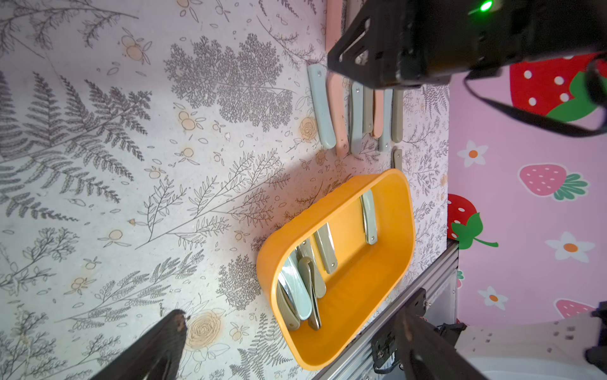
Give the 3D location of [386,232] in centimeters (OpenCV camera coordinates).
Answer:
(15.7, 5.8, 36.9)

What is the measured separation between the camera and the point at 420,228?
481mm

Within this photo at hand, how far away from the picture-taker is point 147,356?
0.218 ft

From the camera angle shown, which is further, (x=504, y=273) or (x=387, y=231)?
(x=504, y=273)

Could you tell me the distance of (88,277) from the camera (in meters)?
0.172

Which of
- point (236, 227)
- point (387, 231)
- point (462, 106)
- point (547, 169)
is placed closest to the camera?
point (236, 227)

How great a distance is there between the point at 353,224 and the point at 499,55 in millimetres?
254

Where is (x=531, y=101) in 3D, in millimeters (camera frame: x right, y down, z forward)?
(475, -180, 426)

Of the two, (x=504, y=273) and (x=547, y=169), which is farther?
(x=504, y=273)

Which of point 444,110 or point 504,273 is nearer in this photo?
point 444,110

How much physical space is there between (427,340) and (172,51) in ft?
0.826

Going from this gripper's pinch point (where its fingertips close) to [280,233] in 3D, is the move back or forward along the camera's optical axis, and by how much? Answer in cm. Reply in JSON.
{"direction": "forward", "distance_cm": 14.9}

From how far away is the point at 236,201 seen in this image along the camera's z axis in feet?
0.767

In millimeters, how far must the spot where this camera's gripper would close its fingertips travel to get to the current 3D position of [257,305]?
192

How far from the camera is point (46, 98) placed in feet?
0.487

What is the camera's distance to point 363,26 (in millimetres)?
179

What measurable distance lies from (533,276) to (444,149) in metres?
0.356

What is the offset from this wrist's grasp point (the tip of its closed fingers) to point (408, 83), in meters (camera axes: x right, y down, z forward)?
(0.084, -0.130, 0.063)

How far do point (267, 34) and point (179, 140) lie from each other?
14.3cm

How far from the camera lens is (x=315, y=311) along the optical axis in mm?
276

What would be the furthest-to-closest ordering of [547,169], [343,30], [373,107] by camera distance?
[547,169] > [373,107] > [343,30]

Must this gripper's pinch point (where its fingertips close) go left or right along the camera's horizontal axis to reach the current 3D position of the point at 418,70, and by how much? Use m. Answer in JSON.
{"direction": "right", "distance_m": 0.090}

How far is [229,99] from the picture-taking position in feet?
0.708

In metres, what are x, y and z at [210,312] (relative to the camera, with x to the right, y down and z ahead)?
(-0.094, 0.118, 0.233)

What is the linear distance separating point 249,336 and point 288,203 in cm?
16.1

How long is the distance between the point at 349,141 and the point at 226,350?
0.991 feet

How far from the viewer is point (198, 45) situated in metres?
0.194
